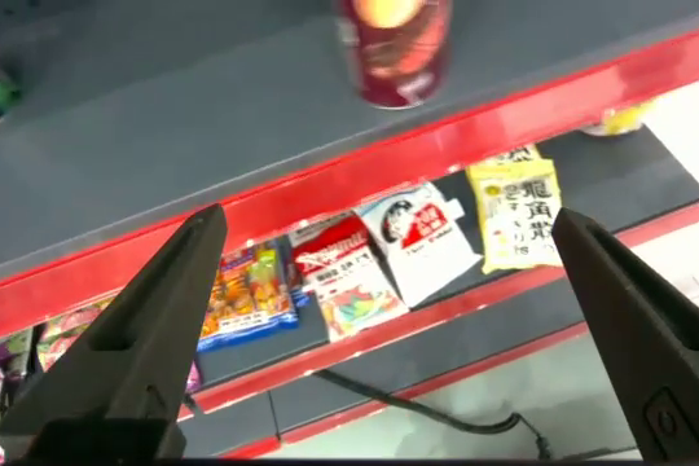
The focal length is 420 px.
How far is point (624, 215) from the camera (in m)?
0.667
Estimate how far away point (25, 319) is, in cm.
29.3
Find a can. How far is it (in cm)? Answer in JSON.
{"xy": [391, 30], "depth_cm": 23.5}
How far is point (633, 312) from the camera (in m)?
0.088
